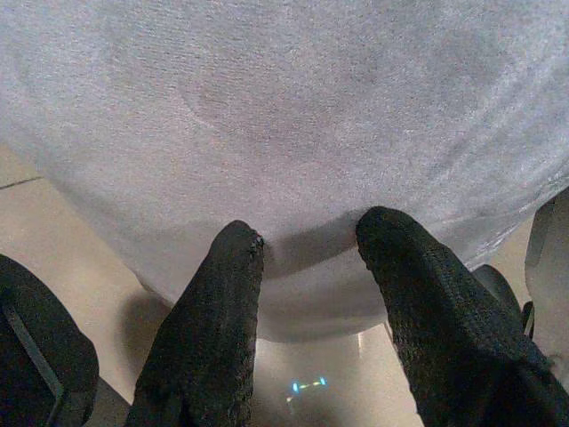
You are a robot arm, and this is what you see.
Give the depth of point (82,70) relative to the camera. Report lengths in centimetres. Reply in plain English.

Depth: 9.3 centimeters.

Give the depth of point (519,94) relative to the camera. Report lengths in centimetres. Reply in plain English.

Depth: 8.2 centimeters.

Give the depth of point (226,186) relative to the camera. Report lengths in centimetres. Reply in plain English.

Depth: 10.3 centimeters.

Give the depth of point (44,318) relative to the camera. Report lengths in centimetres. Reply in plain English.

Depth: 16.7 centimeters.

